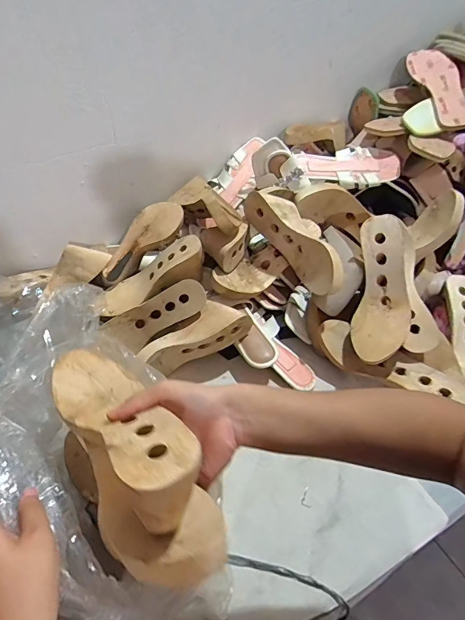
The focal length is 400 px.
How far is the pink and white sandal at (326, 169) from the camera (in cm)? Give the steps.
Edge pixels: (252, 162), (400, 174)
Real size ≈ 30.8 cm
Apparent size = √((400 − 252)² + (174 − 162)²) = 148 px
Depth = focal length × real size ÷ apparent size = 400 × 30.8 ÷ 148 = 83.2 cm
